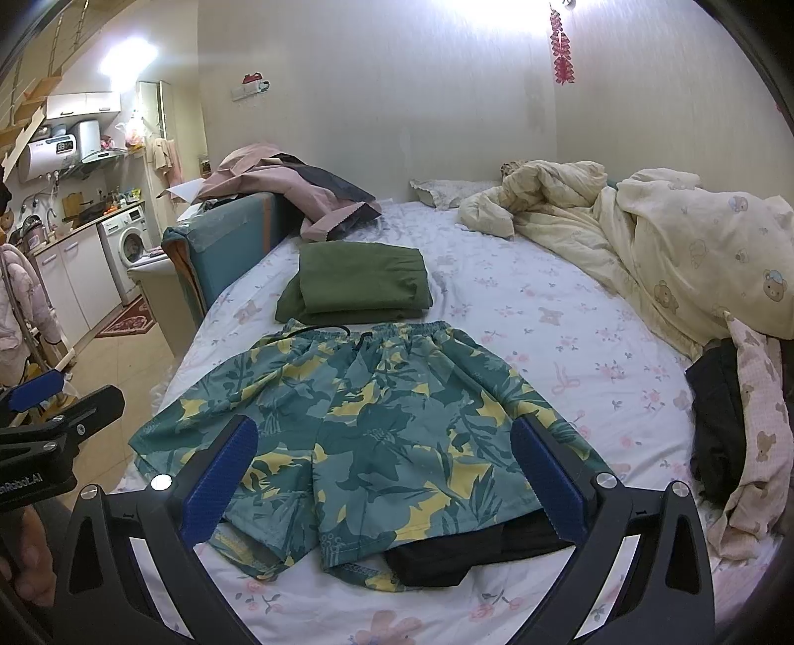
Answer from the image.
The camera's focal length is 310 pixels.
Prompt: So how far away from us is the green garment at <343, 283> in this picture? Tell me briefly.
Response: From the viewpoint of this photo, the green garment at <343, 283> is 22.3 inches away.

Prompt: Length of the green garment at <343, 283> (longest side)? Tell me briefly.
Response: Tip to tip, the green garment at <343, 283> measures about 11.0 inches.

